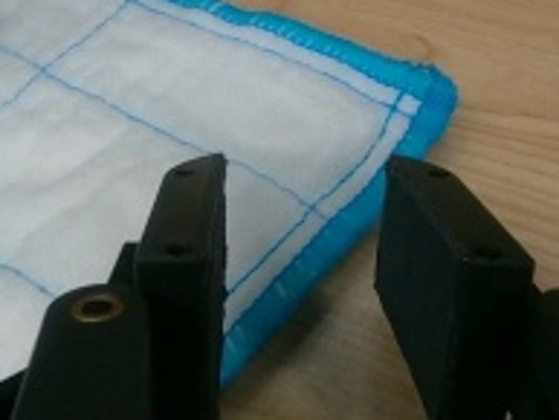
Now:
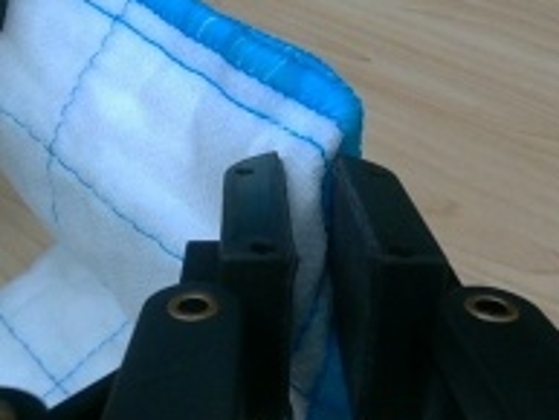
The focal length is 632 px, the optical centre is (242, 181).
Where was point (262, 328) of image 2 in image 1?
on the gripper
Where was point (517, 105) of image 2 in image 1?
out of view
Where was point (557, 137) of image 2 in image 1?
out of view
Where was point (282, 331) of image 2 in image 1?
on the gripper
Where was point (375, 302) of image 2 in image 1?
on the gripper
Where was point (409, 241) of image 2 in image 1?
on the gripper
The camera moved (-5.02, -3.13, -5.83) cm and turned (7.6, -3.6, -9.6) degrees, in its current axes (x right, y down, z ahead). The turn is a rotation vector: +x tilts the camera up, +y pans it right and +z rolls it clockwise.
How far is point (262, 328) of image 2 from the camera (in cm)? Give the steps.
Same point in image 1: it moves with the camera, so can't triangulate
Estimated depth: about 7.4 cm
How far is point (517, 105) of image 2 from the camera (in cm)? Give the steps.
Same point in image 1: out of view, so can't triangulate
Estimated depth: about 27.1 cm
